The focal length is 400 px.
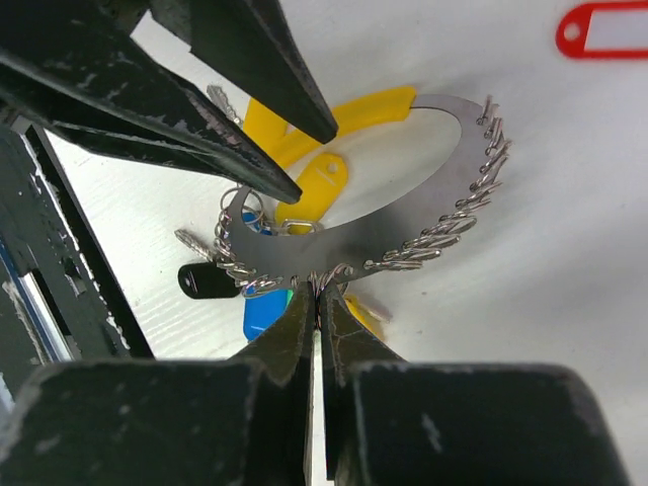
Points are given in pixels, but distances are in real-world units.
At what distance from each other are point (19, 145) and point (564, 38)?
0.315 meters

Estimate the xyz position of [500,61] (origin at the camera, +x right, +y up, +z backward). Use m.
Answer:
(0.079, 0.082, -0.176)

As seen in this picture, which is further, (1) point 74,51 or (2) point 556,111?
(2) point 556,111

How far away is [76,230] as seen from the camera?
255mm

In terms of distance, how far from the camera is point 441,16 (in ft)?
0.591

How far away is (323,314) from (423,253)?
0.166 feet

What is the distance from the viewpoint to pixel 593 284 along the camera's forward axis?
17.7 centimetres

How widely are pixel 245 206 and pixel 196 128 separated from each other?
4.04 inches

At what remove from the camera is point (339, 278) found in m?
0.149

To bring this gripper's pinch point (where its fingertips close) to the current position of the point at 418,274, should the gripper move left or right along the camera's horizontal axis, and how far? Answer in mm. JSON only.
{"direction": "right", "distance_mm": 49}

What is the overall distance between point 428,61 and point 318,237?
0.100 metres

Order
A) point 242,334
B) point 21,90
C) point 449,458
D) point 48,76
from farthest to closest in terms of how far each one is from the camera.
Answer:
point 242,334 → point 21,90 → point 48,76 → point 449,458

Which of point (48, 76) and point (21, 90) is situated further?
point (21, 90)

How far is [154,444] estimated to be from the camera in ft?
0.099

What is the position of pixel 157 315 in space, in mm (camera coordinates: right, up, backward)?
(-104, -44, -246)

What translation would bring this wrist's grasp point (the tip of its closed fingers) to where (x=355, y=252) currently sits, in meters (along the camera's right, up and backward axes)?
(0.014, 0.014, -0.002)

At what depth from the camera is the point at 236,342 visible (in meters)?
0.233

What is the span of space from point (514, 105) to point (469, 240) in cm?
6.4

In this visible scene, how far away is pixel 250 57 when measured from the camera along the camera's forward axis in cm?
12.0

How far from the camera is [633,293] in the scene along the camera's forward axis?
0.569ft

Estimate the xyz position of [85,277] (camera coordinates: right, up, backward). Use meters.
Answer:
(-0.155, -0.022, -0.255)

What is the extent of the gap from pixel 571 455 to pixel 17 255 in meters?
0.331

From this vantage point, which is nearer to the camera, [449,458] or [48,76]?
[449,458]

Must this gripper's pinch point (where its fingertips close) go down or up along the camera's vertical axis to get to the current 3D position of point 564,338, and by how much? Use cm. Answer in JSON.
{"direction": "down", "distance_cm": 2.7}

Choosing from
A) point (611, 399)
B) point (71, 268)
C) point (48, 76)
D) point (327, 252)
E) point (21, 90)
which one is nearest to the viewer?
point (48, 76)

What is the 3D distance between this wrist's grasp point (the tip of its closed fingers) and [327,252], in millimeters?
17

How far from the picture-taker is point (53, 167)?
0.834ft
